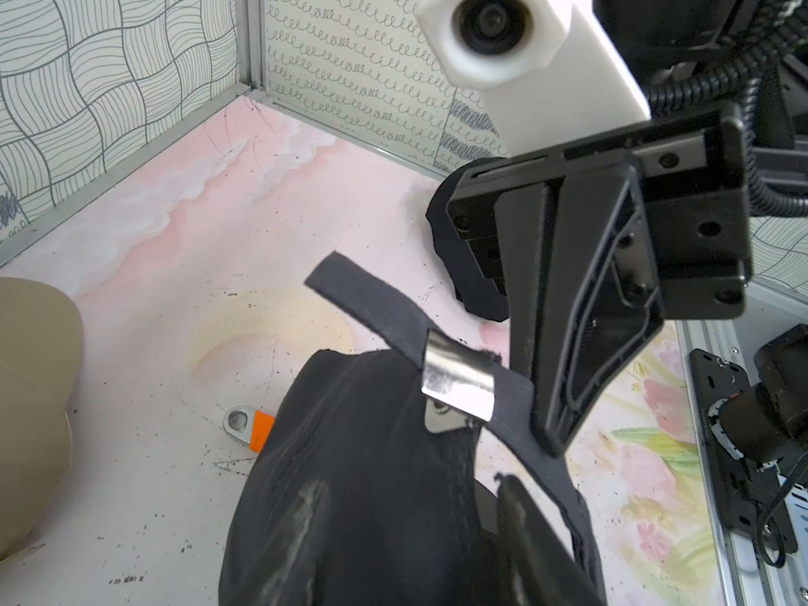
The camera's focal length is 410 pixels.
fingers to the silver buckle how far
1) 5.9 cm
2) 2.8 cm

2

